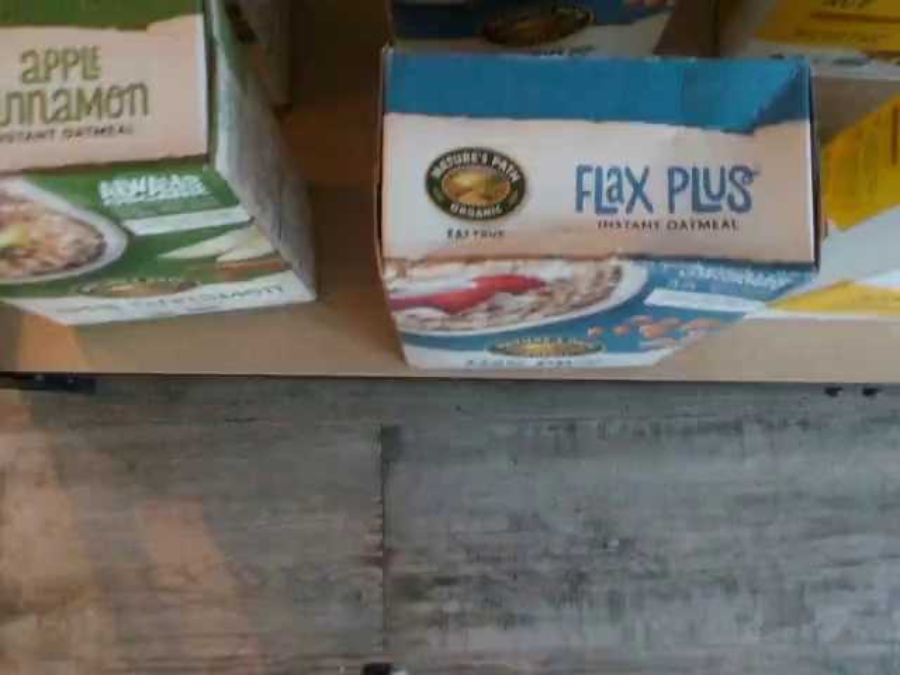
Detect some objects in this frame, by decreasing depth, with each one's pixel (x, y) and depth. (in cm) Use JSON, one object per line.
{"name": "yellow box", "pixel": [859, 269], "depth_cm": 31.1}
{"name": "blue oatmeal box", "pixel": [536, 211], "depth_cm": 24.5}
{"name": "green oatmeal box", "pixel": [145, 173], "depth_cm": 23.8}

